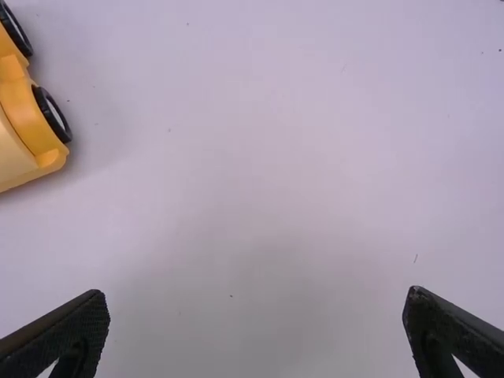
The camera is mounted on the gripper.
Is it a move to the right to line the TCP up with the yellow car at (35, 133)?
No.
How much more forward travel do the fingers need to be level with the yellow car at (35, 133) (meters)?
0.058 m.
